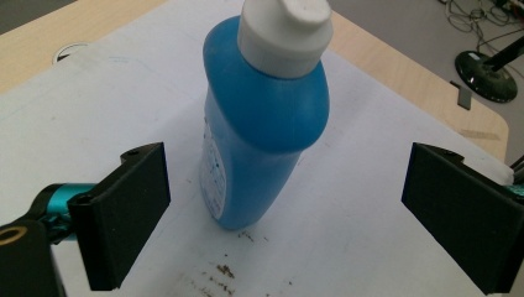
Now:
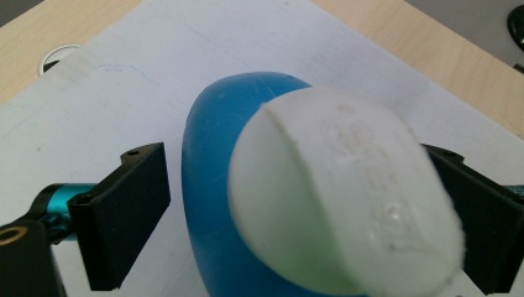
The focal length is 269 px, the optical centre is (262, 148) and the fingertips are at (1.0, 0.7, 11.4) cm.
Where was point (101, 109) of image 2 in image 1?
[110, 90]
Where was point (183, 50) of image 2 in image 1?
[180, 50]
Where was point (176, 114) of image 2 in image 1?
[173, 97]
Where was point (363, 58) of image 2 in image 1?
[329, 65]
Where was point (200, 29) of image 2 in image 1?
[195, 35]
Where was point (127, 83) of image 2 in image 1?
[133, 72]
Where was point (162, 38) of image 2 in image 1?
[163, 40]
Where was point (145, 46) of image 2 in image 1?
[148, 45]
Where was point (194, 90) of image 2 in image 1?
[190, 81]
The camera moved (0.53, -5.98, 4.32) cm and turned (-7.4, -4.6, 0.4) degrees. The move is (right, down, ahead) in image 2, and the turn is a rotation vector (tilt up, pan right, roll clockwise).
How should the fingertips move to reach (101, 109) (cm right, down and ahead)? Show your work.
In image 1: (110, 90)
Lens distortion: small
Without the rotation = (110, 90) rotated by (7.4, 4.6, -0.4) degrees = (132, 57)
Shift in y = 57 − 109 = -52 px
Pixels from centre = 57 − 148 = -91 px
Depth = (focal length × move down − pixels from centre × move ahead) / shift = (269 × (-5.98) − (-91) × 4.32) / (-52) = (-1608.62 − (-393.12)) / (-52) = -1215.5 / (-52) = 23.4 cm
Right of the camera = (x − centre x) × depth / focal length = (101 − 262) × 23.4 / 269 = -14.0 cm
Down from the camera = (y − centre y) × depth / focal length = (109 − 148) × 23.4 / 269 = -3.4 cm
From the fingertips = (right, down, depth) − fingertips = (-14.0, -3.4, 23.4) − (1.0, 0.7, 11.4) = (-15.0, -4.1, 12.0) cm
If I closed now, would that point be between the fingertips? no
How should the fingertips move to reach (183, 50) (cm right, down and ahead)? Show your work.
In image 1: (180, 50)
Lens distortion: small
Without the rotation = (180, 50) rotated by (7.4, 4.6, -0.4) degrees = (198, 12)
Shift in y = 12 − 50 = -38 px
Pixels from centre = 12 − 148 = -136 px
Depth = (focal length × move down − pixels from centre × move ahead) / shift = (269 × (-5.98) − (-136) × 4.32) / (-38) = (-1608.62 − (-587.52)) / (-38) = -1021.1 / (-38) = 26.9 cm
Right of the camera = (x − centre x) × depth / focal length = (183 − 262) × 26.9 / 269 = -7.9 cm
Down from the camera = (y − centre y) × depth / focal length = (50 − 148) × 26.9 / 269 = -9.8 cm
From the fingertips = (right, down, depth) − fingertips = (-7.9, -9.8, 26.9) − (1.0, 0.7, 11.4) = (-8.9, -10.5, 15.5) cm
If I closed now, would that point be between the fingertips? no
